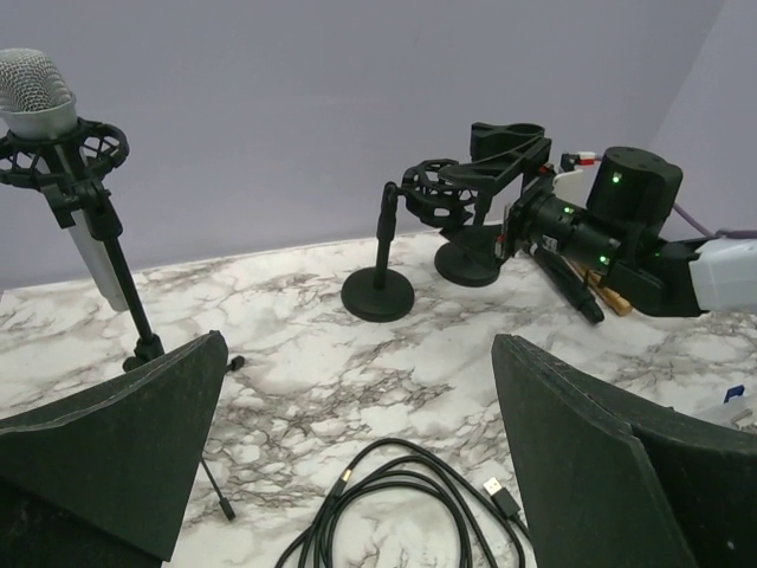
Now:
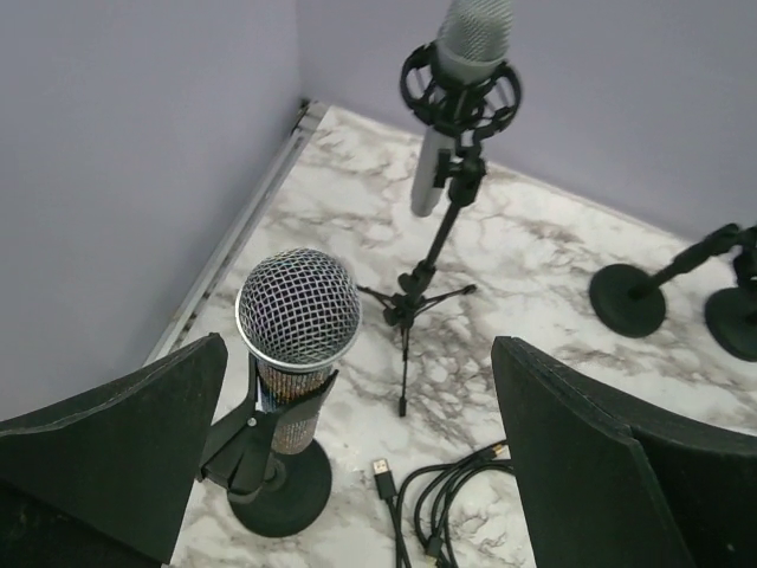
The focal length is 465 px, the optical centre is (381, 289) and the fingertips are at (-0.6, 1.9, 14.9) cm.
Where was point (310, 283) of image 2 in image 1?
out of view
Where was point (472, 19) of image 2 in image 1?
[8, 69]
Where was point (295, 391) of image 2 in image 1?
out of view
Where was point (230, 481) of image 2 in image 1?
out of view
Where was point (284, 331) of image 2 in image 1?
out of view
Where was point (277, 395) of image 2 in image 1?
out of view
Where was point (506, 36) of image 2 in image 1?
[58, 80]
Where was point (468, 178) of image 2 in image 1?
[92, 202]
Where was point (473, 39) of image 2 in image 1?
[23, 89]
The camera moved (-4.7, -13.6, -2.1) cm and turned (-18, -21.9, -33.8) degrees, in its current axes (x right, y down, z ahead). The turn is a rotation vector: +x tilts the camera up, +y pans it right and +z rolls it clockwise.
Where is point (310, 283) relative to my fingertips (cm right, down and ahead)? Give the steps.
Match in image 1: out of view, so can't triangulate
Depth ≈ 18.0 cm
Right of the camera = (x − centre x) × depth ÷ focal length = (310 − 381) × 18.0 ÷ 465 = -2.7 cm
Down from the camera = (y − centre y) × depth ÷ focal length = (283 − 289) × 18.0 ÷ 465 = -0.2 cm
Offset = (right, down, depth) − fingertips = (-2.7, -0.2, 18.0) − (-0.6, 1.9, 14.9) = (-2.1, -2.1, 3.1) cm
Would closing now pinch that exact spot? no
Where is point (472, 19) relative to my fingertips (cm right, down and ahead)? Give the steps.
Match in image 1: (8, 69)
Lens distortion: small
With the camera's turn undone = (8, 69) rotated by (18, 21.9, 33.8) degrees = (404, -237)
Parallax in y = -237 − 19 = -256 px
Pixels from centre = -237 − 289 = -526 px
Depth = (focal length × move down − pixels from centre × move ahead) ÷ parallax = (465 × (-13.6) − (-526) × (-2.1)) ÷ (-256) = (-6324 − 1104.6) ÷ (-256) = -7428.6 ÷ (-256) = 29.0 cm
Right of the camera ≈ 5.7 cm
Down from the camera ≈ -17.1 cm
Offset = (right, down, depth) − fingertips = (5.7, -17.1, 29.0) − (-0.6, 1.9, 14.9) = (6.3, -19.0, 14.1) cm
Would closing now pinch that exact spot? no
